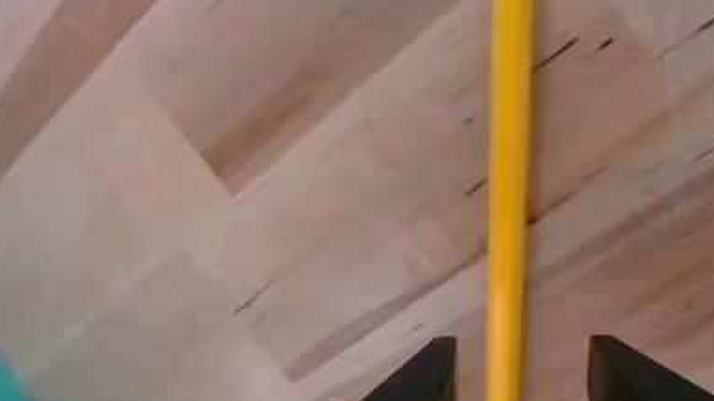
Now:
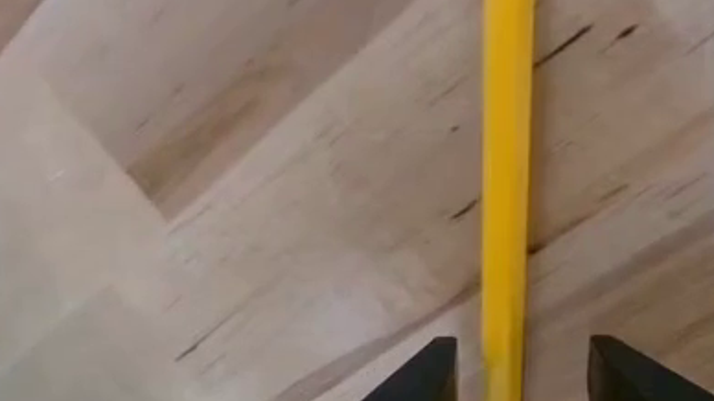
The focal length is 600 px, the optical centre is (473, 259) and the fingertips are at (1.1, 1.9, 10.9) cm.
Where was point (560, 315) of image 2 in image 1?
[553, 276]
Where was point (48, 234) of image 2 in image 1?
[133, 206]
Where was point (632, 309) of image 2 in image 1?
[612, 272]
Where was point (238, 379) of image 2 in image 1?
[283, 330]
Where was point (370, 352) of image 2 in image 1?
[394, 307]
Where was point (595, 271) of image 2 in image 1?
[580, 239]
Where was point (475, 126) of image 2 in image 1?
[485, 118]
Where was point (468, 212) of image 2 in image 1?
[478, 189]
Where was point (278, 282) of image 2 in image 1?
[322, 247]
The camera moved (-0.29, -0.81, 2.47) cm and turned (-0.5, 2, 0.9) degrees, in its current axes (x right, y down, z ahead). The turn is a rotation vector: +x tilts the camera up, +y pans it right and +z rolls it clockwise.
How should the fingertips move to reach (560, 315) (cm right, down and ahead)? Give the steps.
Same point in image 1: (553, 276)
Lens distortion: small
Without the rotation = (553, 276) rotated by (0.5, -2, -0.9) degrees = (532, 270)
Parallax in y = 270 − 315 = -45 px
Pixels from centre = 270 − 259 = 11 px
Depth = (focal length × move down − pixels from centre × move ahead) ÷ parallax = (600 × (-0.81) − 11 × 2.47) ÷ (-45) = (-486 − 27.17) ÷ (-45) = -513.17 ÷ (-45) = 11.4 cm
Right of the camera = (x − centre x) × depth ÷ focal length = (560 − 473) × 11.4 ÷ 600 = 1.7 cm
Down from the camera = (y − centre y) × depth ÷ focal length = (315 − 259) × 11.4 ÷ 600 = 1.1 cm
Offset = (right, down, depth) − fingertips = (1.7, 1.1, 11.4) − (1.1, 1.9, 10.9) = (0.6, -0.8, 0.5) cm
Between the fingers? maybe
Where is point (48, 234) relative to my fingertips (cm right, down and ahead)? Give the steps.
Same point in image 1: (133, 206)
Lens distortion: small
Without the rotation = (133, 206) rotated by (0.5, -2, -0.9) degrees = (104, 205)
Parallax in x = 104 − 48 = 56 px
Pixels from centre = 104 − 473 = -369 px
Depth = (focal length × move right − pixels from centre × move ahead) ÷ parallax = (600 × (-0.29) − (-369) × 2.47) ÷ 56 = (-174 − (-911.43)) ÷ 56 = 737.43 ÷ 56 = 13.2 cm
Right of the camera ≈ -9.5 cm
Down from the camera ≈ -0.6 cm
Offset = (right, down, depth) − fingertips = (-9.5, -0.6, 13.2) − (1.1, 1.9, 10.9) = (-10.6, -2.5, 2.3) cm
Between the fingers? no
